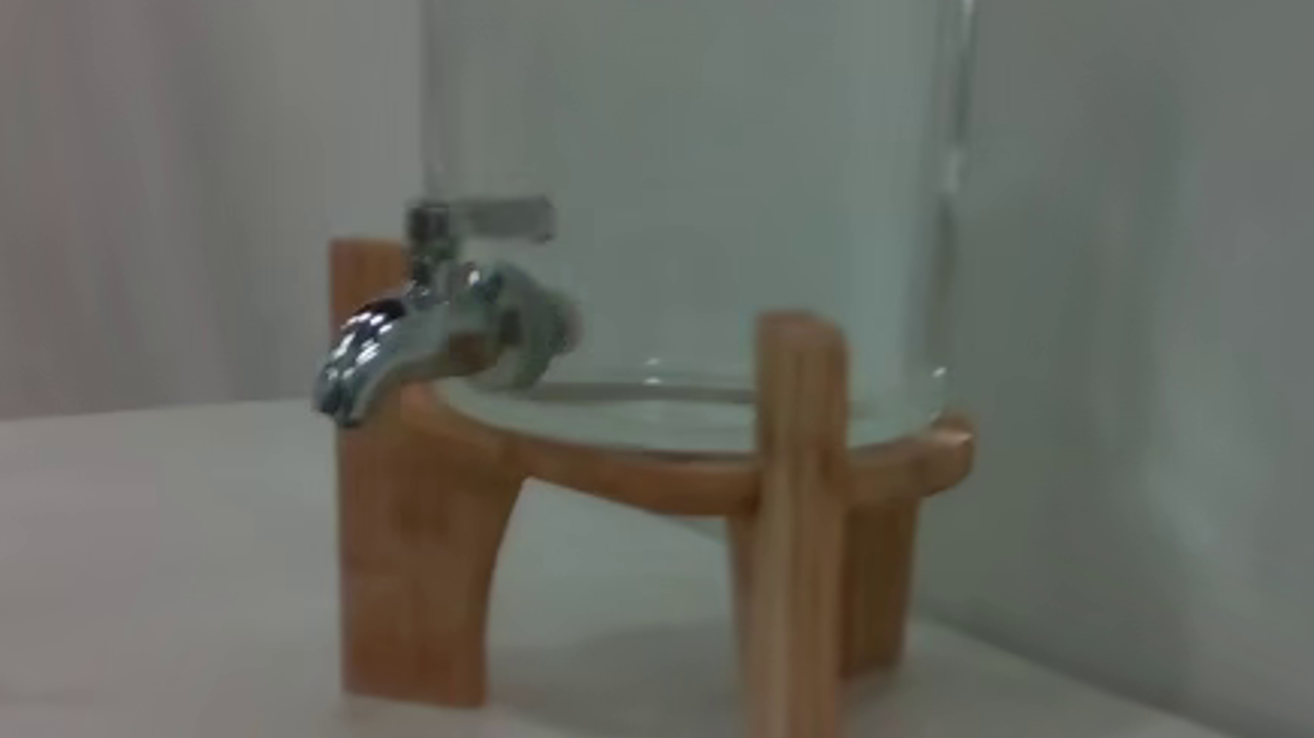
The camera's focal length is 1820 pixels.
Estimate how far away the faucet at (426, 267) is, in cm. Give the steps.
Physical span: about 4.3 cm
Endpoints: (414, 205), (450, 379)
Span in the image = sqrt((450 - 414)^2 + (379 - 205)^2) = 178 px
Distance from the camera = focal length * physical span / span in the image = 1820 * 4.3 / 178 = 44.0 cm
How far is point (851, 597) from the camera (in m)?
0.604
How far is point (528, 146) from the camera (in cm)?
46.3
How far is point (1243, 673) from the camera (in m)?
0.584
